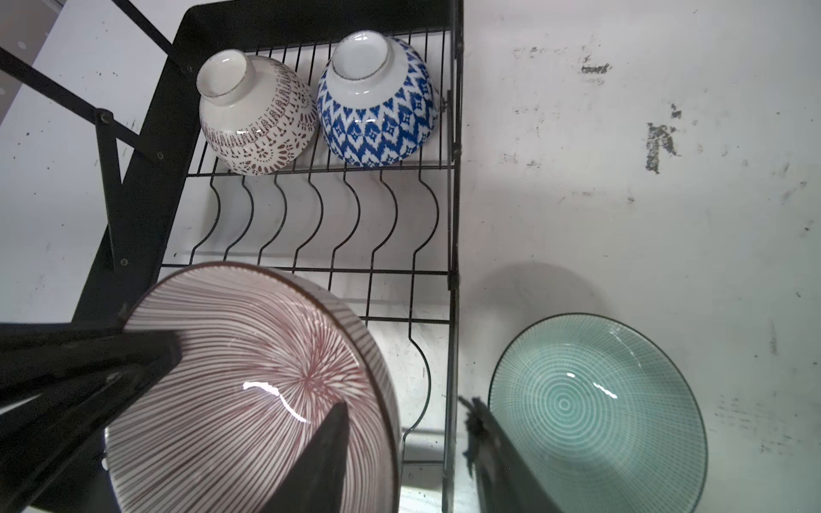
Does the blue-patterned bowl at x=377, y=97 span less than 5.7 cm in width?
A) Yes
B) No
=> B
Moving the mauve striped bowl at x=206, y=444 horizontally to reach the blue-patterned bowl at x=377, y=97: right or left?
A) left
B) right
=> B
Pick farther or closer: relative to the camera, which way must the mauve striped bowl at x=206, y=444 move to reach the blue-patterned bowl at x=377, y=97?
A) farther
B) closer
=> A
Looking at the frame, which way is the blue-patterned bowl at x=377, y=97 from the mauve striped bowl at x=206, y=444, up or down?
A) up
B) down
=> A
